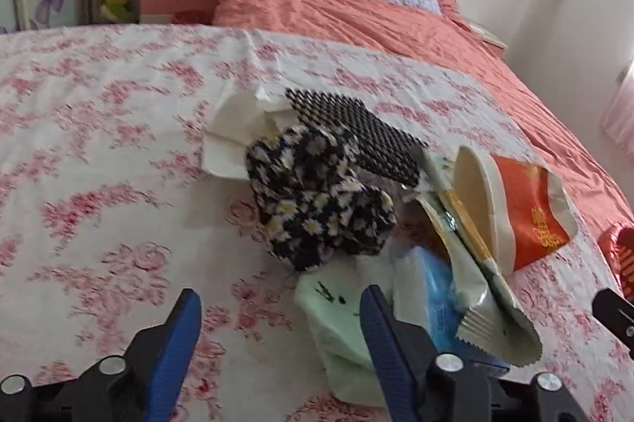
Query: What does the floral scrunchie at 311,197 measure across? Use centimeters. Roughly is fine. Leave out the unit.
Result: 5
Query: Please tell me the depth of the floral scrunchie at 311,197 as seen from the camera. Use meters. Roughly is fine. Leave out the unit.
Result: 0.15
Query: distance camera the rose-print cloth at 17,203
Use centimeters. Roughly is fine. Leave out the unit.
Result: 17
